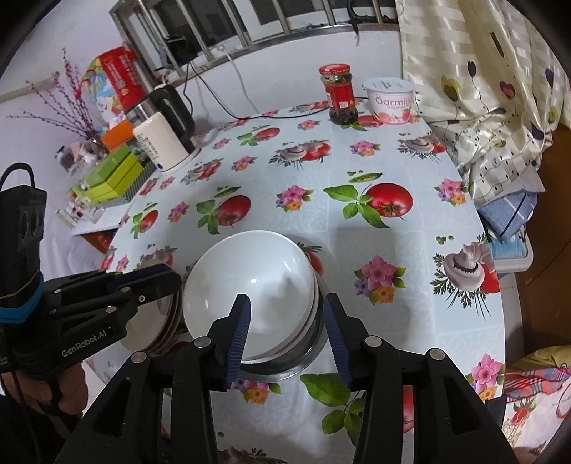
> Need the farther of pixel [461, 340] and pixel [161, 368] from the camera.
Pixel [461, 340]
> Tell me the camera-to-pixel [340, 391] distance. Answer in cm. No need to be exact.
17 cm
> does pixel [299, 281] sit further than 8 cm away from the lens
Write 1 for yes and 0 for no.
1
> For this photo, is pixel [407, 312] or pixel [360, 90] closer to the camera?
Pixel [407, 312]
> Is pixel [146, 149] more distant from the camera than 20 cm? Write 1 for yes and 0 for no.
1
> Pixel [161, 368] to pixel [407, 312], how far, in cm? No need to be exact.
21 cm
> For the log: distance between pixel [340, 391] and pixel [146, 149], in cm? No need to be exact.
67 cm
